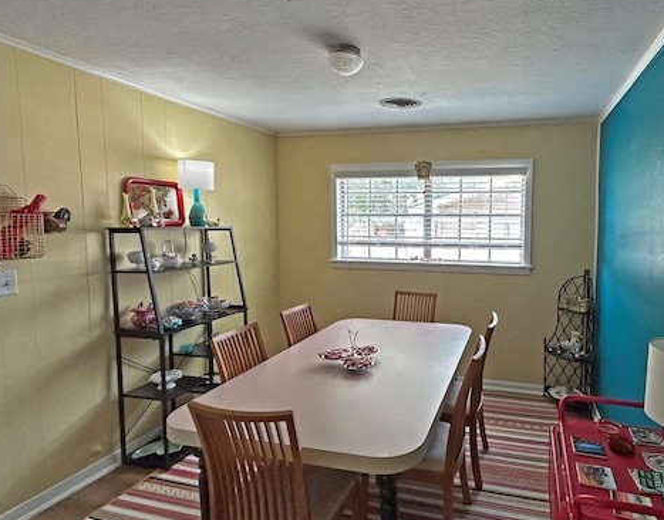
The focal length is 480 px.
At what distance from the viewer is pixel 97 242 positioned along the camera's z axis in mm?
2953

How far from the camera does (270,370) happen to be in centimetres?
244

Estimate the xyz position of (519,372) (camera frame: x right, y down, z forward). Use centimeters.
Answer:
(164, 99, 406)

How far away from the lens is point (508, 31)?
210cm

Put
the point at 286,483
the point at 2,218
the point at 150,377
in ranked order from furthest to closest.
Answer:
the point at 150,377 > the point at 2,218 > the point at 286,483

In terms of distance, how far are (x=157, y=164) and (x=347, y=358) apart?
1924 millimetres

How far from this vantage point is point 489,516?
233 cm

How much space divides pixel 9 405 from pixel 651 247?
3.14 meters

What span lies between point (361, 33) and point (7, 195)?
5.93 feet

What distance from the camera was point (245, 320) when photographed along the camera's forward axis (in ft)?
12.5

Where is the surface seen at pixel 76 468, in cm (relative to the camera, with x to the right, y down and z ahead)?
(-143, 118, 281)

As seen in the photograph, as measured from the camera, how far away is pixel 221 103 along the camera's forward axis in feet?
11.8

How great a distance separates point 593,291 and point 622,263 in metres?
1.07

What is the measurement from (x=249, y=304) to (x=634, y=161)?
10.5 ft

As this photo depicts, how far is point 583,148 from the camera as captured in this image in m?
3.78

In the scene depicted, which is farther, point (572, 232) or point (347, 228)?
point (347, 228)

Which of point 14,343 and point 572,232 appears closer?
point 14,343

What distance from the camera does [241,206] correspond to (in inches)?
168

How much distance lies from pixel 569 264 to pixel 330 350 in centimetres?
233

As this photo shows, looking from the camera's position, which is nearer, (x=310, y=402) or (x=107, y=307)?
(x=310, y=402)

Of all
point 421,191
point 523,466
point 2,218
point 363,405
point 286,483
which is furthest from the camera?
point 421,191

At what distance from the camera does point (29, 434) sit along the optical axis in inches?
100

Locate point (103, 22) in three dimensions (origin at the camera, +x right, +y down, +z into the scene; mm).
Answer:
(-951, -995, 2160)
